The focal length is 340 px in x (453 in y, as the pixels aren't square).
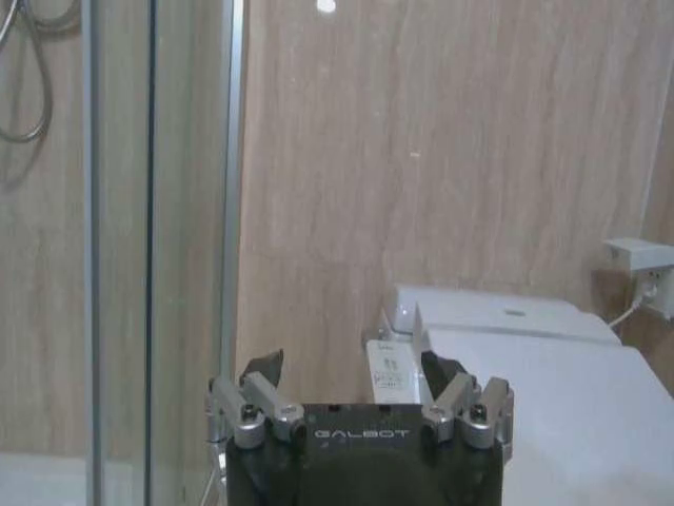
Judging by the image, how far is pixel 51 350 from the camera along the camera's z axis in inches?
34.12

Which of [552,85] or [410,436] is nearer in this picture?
[410,436]

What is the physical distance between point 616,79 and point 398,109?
0.585m

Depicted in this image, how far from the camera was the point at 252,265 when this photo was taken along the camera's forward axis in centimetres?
88.0

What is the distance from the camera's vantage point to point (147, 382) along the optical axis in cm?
51.0

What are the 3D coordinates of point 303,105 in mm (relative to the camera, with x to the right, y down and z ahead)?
(-93, -288, 853)

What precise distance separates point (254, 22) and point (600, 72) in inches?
35.26

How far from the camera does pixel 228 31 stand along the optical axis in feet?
2.559

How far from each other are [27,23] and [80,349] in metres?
0.586

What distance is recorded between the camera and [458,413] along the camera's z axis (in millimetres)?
141

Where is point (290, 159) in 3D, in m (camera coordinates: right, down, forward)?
(-0.129, -0.188, 0.861)

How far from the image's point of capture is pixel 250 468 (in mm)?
124

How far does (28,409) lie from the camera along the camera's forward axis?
87.6 cm

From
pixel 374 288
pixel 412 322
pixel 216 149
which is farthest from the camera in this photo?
pixel 374 288

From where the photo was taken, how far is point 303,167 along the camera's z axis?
86.2 cm

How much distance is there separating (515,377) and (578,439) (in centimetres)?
9.8

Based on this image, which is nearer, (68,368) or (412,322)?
(412,322)

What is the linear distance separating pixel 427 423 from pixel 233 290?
2.596 ft

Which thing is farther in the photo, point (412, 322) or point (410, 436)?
point (412, 322)

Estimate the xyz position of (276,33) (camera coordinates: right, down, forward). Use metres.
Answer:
(-0.161, -0.422, 0.844)

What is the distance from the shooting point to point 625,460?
1.491ft

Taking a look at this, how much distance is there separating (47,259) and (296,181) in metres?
0.635

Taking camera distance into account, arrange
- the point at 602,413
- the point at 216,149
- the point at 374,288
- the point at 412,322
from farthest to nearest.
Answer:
the point at 374,288, the point at 216,149, the point at 412,322, the point at 602,413
